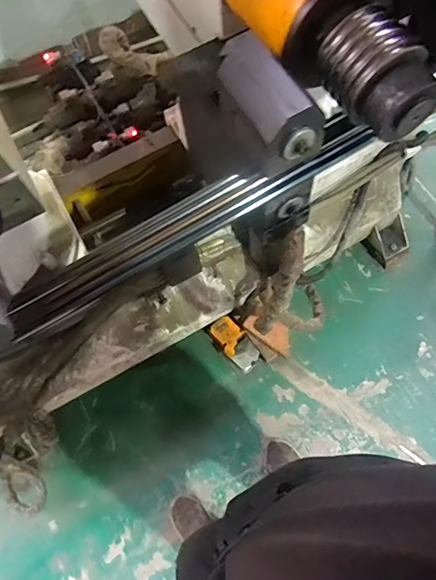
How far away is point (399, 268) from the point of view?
1.607 meters

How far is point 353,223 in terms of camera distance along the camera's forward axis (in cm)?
145.2

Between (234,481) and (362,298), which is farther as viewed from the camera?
(362,298)

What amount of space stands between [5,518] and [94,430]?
363 millimetres

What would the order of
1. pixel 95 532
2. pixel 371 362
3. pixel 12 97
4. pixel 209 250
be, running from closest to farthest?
pixel 209 250
pixel 95 532
pixel 371 362
pixel 12 97

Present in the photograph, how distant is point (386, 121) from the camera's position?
0.418 m

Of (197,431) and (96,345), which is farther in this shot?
(197,431)

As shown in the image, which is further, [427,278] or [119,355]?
[427,278]

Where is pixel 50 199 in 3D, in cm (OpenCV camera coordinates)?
(-35.6, -19.3, 96.9)

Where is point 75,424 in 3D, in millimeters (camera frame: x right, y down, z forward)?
(-456, 429, 1457)

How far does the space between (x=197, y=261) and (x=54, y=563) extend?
97.0cm

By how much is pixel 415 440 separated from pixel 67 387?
1064mm

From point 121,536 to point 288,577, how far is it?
49.86 inches

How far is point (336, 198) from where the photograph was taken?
1.370 metres

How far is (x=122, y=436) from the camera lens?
146.6cm

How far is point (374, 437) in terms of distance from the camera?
55.83 inches

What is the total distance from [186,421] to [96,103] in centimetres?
99.3

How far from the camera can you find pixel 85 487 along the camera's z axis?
1.390 metres

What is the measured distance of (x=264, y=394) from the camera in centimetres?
148.9

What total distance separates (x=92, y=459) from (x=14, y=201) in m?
1.035

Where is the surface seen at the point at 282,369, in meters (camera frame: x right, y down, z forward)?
(0.219, 0.267, 1.535)

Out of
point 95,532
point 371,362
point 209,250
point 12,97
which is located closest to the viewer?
point 209,250

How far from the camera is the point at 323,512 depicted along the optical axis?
33.2 centimetres
